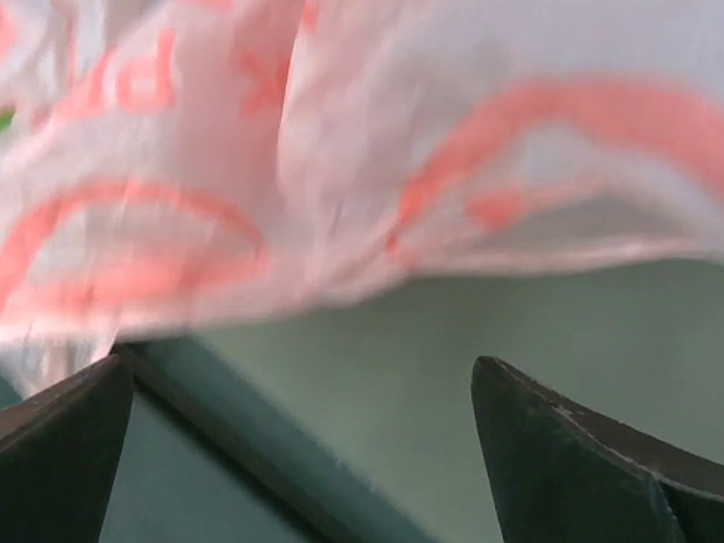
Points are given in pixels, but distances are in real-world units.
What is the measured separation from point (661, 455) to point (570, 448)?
0.013m

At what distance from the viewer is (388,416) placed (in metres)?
0.243

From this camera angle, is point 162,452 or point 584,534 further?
point 162,452

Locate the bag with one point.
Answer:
[286,120]

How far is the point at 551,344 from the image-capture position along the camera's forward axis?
0.752 feet

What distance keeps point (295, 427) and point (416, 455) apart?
0.053 metres

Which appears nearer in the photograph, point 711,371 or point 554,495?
point 554,495

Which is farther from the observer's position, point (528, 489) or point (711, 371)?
point (711, 371)

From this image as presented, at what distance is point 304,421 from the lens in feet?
0.815

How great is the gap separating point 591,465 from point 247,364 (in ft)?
0.589

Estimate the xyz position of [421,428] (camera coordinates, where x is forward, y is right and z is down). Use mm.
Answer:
(241, 24, 65)

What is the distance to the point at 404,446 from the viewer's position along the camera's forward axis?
244 millimetres

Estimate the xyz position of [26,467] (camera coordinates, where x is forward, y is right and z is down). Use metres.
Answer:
(0.088, -0.054, 0.032)

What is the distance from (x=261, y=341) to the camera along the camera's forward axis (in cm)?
24.5

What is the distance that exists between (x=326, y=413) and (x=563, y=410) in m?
0.151

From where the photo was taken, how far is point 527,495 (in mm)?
114

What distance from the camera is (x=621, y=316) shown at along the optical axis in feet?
0.737

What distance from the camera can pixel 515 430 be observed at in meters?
0.121
